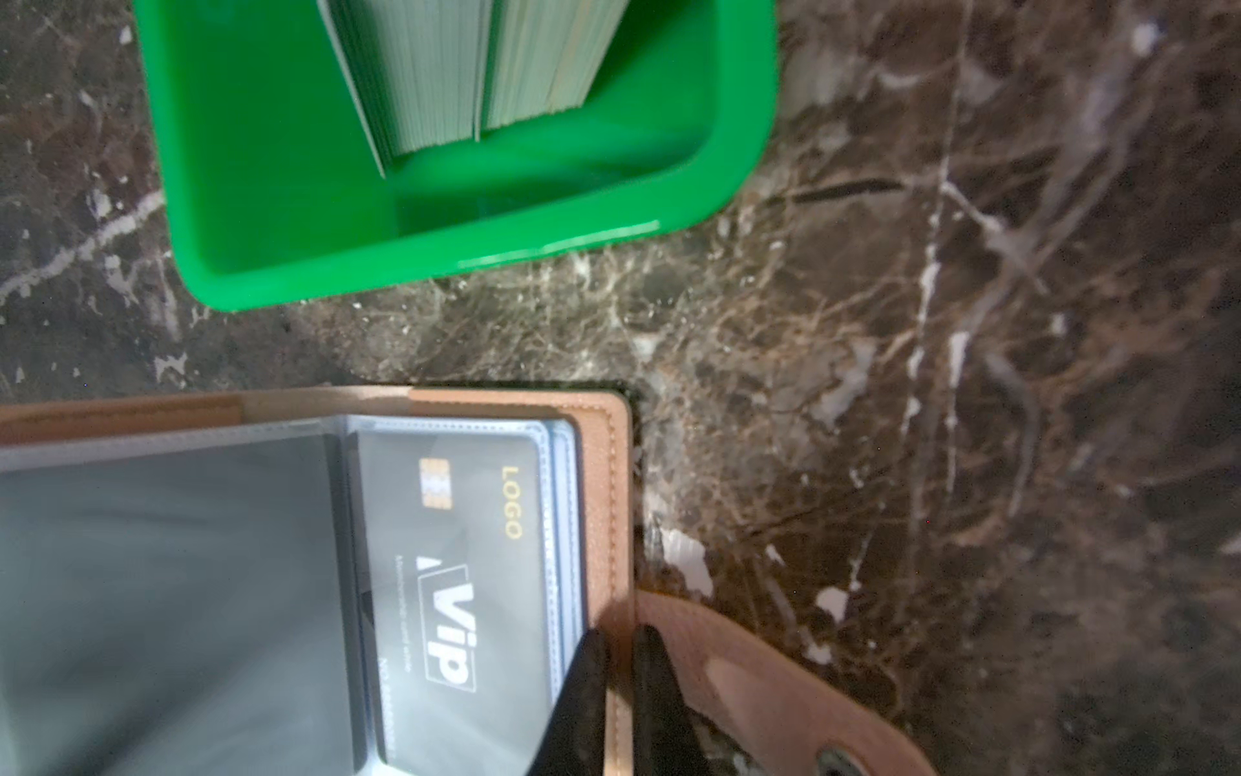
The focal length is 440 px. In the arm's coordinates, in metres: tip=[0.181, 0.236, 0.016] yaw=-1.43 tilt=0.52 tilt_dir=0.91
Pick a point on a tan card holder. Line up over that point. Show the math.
Tan card holder: at (608, 484)
Going straight down, the gripper lands at: (620, 635)
Offset right in the image ≈ 0.000 m
Offset up in the image ≈ 0.034 m
Image right, in the arm's axes = (cos(yaw), sin(yaw)) = (cos(-1.43), sin(-1.43)) = (0.140, -0.990)
Image up, in the arm's axes = (-sin(yaw), cos(yaw)) = (0.990, 0.140)
Move = offset right * image right + offset up * image up = 0.000 * (0.140, -0.990) + 0.034 * (0.990, 0.140) = (0.034, 0.005) m
Target = tip + move = (0.181, 0.236) + (0.034, 0.005) = (0.215, 0.241) m
Distance to move = sqrt(0.034^2 + 0.005^2) = 0.034 m
Lined up before moving (within 0.02 m)? 0.034 >= 0.02, so no
